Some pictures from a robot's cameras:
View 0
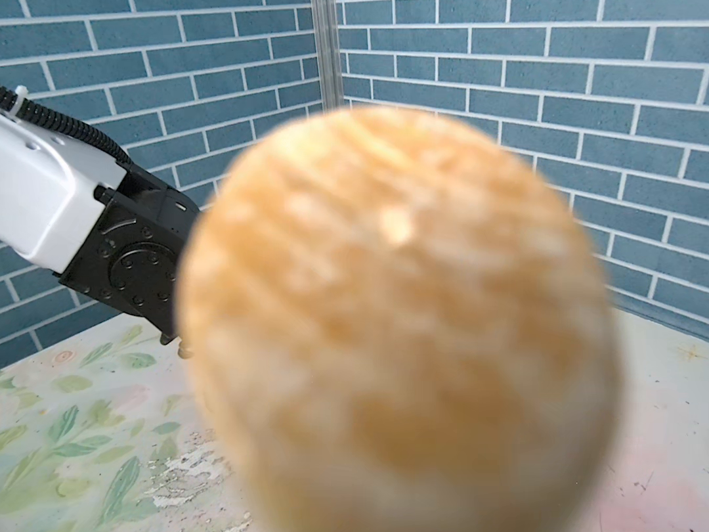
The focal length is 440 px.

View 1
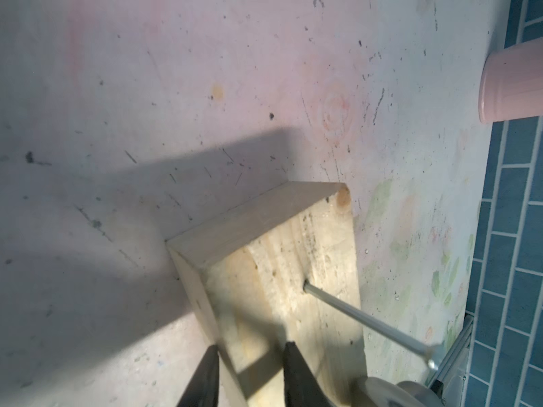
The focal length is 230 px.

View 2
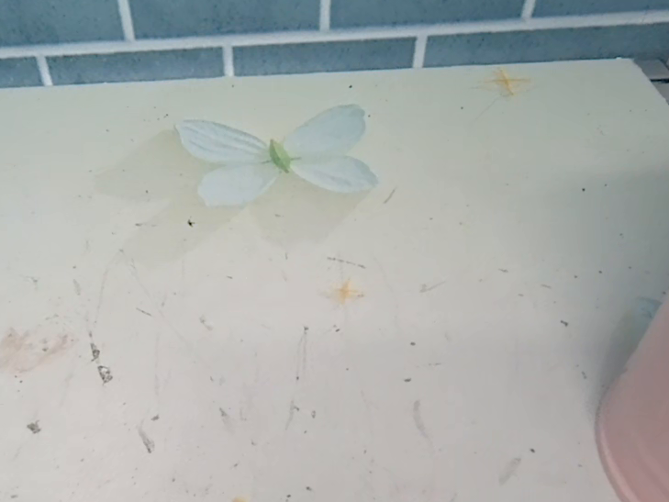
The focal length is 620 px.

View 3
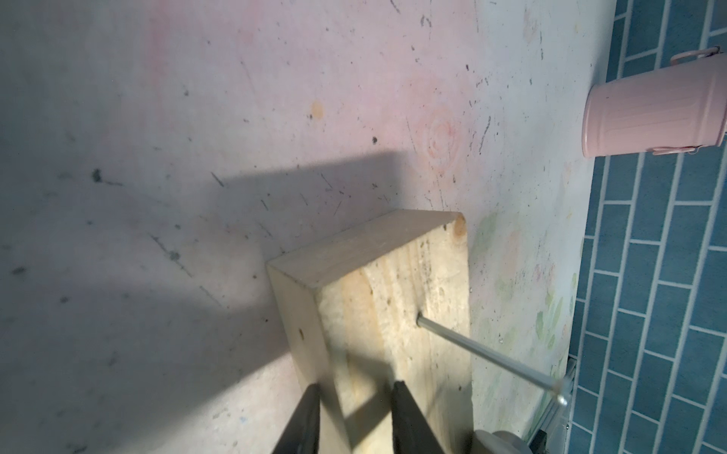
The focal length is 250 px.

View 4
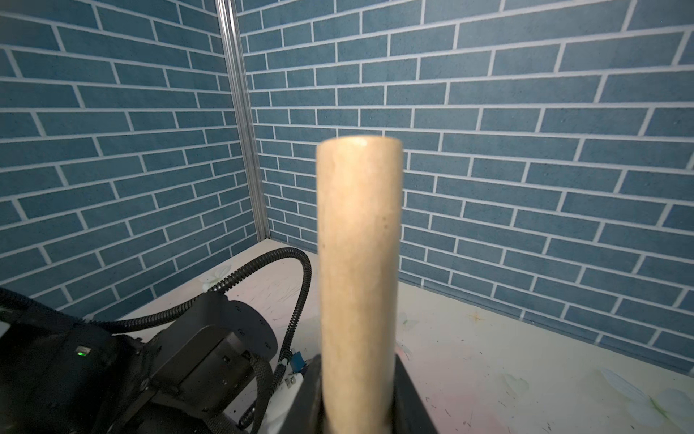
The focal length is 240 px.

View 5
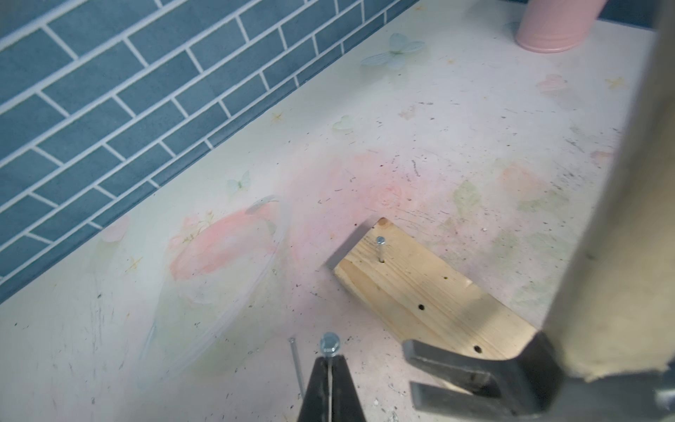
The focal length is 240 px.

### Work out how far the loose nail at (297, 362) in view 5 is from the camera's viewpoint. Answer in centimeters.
Estimated at 24.4 cm.

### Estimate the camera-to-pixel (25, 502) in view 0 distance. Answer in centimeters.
Roughly 44.5 cm.

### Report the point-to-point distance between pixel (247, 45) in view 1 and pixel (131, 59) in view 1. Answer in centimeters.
5.4 cm or so.

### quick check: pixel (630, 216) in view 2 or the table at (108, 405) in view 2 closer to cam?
the table at (108, 405) in view 2

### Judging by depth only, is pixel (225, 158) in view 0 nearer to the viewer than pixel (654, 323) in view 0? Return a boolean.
false

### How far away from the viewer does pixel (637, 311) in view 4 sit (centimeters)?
Roughly 42.9 cm.

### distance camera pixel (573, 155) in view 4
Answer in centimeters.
Pixel (573, 155) in view 4 sits about 40.5 cm away.

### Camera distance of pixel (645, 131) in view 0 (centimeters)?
It's 52.1 cm away.

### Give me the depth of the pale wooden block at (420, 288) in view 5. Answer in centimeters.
Maybe 21.3 cm.

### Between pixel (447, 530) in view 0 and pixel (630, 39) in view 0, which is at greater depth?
My answer is pixel (630, 39) in view 0.

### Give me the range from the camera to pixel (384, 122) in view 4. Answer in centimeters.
Approximately 54.0 cm.

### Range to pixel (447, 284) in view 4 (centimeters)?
Roughly 59.2 cm from the viewpoint.

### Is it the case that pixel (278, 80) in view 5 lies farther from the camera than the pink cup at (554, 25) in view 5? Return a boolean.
true

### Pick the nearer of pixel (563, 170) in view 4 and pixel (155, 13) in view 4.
The closer one is pixel (563, 170) in view 4.

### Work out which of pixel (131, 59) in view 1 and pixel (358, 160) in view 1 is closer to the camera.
Pixel (131, 59) in view 1.

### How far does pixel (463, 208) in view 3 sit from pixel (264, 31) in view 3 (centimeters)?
Somewhere around 15.3 cm.

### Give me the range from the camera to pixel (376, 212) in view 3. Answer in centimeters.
13.0 cm, roughly.

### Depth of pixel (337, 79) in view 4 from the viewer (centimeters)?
Its depth is about 56.1 cm.

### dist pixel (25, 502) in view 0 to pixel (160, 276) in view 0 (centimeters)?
That's roughly 32.4 cm.

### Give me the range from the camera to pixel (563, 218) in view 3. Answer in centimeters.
Roughly 35.2 cm from the viewpoint.

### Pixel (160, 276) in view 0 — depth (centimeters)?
It's about 27.6 cm away.

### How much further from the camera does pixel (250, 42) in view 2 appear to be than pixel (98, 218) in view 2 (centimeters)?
I'd say 14.0 cm.

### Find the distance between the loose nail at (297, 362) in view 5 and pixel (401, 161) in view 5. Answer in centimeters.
roughly 26.7 cm

